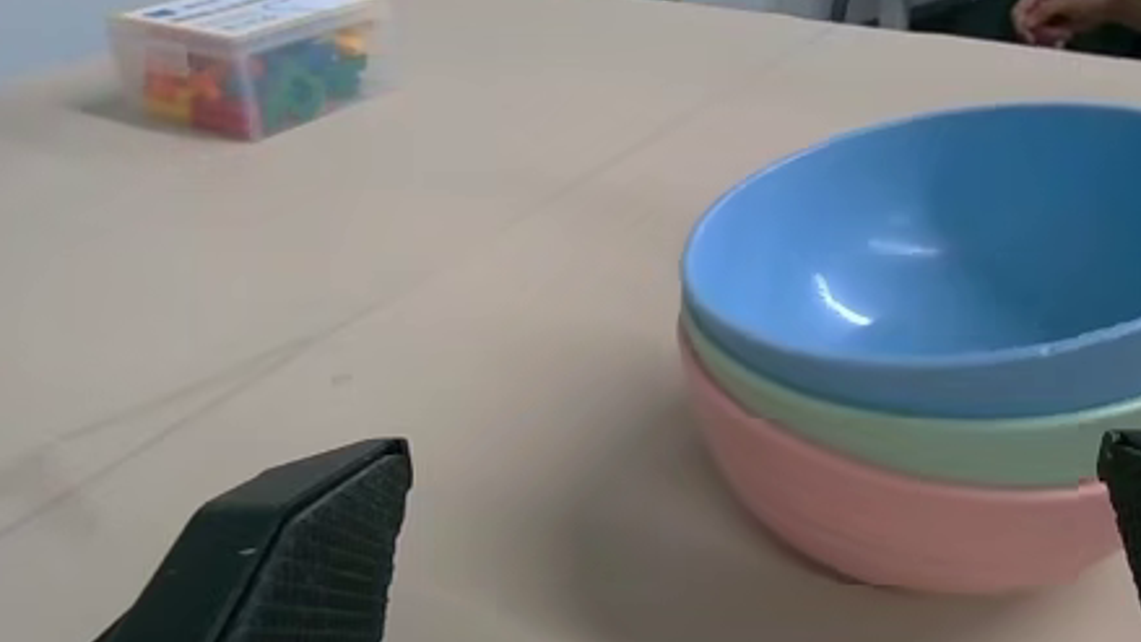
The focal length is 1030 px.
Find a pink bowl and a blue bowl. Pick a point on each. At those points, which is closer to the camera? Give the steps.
Pink bowl: pixel (879, 526), depth ≈ 22.3 cm
Blue bowl: pixel (1017, 258), depth ≈ 29.7 cm
Depths: 22.3 < 29.7
Closer: pink bowl
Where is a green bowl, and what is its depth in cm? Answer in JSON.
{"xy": [1035, 453], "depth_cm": 20.1}
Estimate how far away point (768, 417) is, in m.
0.224
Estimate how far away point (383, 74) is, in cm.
63.2
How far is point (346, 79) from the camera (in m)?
0.606
